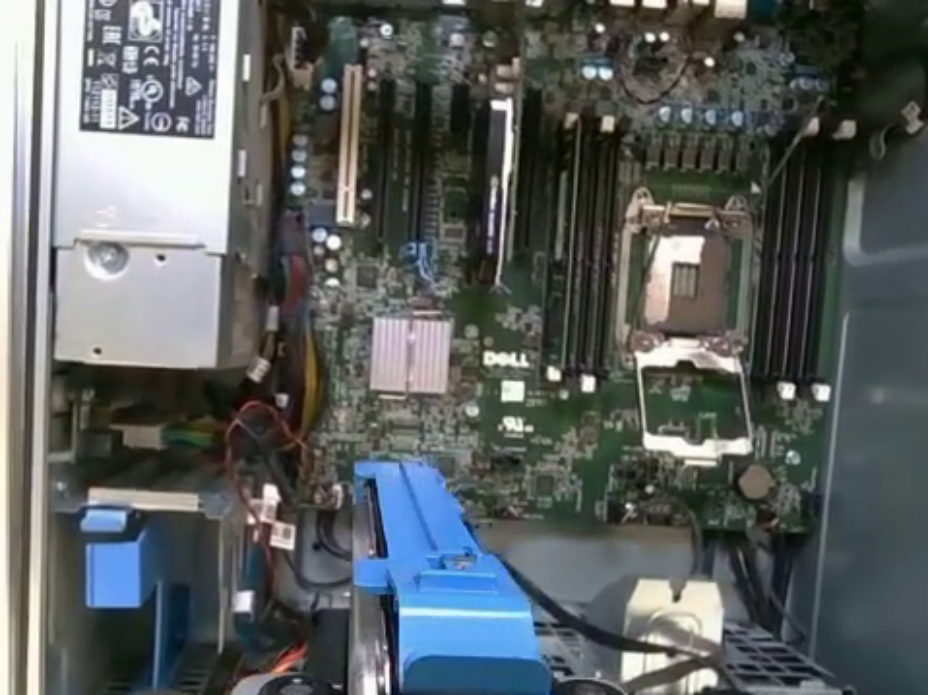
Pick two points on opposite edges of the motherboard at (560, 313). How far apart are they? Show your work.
Real size ≈ 29.0 cm
Edges: (551, 519), (575, 12)
Apparent size = √((575 - 551)² + (519 - 12)²) = 508 px
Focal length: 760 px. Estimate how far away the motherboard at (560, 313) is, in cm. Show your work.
Distance from the camera = focal length × real size / apparent size = 760 × 29.0 / 508 = 43.4 cm
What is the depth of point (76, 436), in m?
0.316
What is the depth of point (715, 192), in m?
0.434
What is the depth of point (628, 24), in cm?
42.3
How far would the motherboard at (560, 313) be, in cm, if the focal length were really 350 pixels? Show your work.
Distance from the camera = focal length × real size / apparent size = 350 × 29.0 / 508 = 20.0 cm
